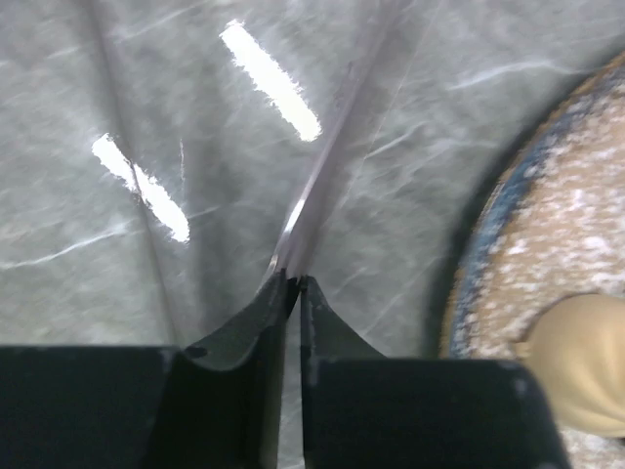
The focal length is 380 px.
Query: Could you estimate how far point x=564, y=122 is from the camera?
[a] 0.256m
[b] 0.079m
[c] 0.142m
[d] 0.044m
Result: [c] 0.142m
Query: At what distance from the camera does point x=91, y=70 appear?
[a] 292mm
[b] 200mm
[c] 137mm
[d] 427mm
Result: [c] 137mm
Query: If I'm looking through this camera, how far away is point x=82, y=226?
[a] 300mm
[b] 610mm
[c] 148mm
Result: [c] 148mm
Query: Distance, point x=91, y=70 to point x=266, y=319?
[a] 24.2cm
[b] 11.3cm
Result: [b] 11.3cm
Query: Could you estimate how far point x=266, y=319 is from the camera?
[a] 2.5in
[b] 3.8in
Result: [b] 3.8in
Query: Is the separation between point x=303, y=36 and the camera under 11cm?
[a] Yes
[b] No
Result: [b] No
